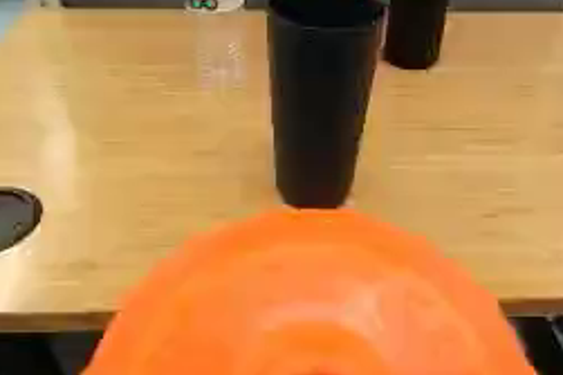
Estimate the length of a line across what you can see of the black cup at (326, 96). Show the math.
Actual size ≈ 7.5 cm
Endpoints: (272, 96), (368, 96)
Apparent size = 368 − 272 = 96 px
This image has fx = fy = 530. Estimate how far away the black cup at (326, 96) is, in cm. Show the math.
Depth = focal length × actual size / apparent size = 530 × 7.5 / 96 = 41.4 cm
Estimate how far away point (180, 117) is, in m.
0.600
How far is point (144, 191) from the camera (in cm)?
49.8
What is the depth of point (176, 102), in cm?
62.7
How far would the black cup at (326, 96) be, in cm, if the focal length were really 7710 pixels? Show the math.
Depth = focal length × actual size / apparent size = 7710 × 7.5 / 96 = 602.3 cm
